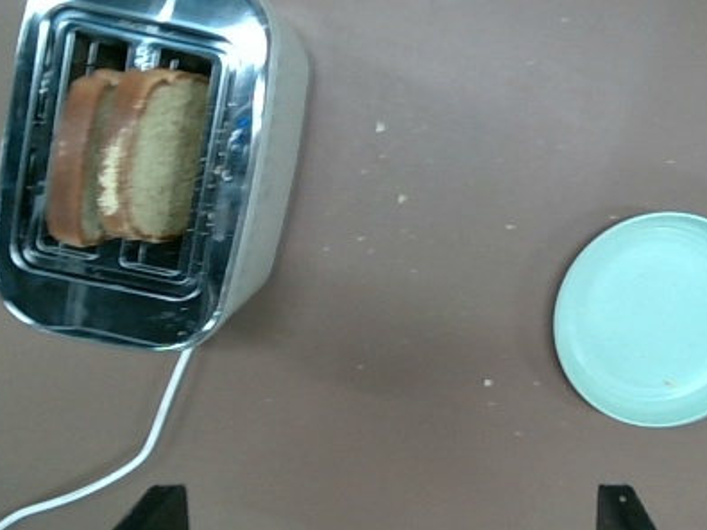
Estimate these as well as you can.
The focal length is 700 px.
Seen through the front of a slide of this image, which side holds the toaster, right or left?
=> left
When adding a border on one side to centre the toaster, which side gets the border, left or right?
=> left
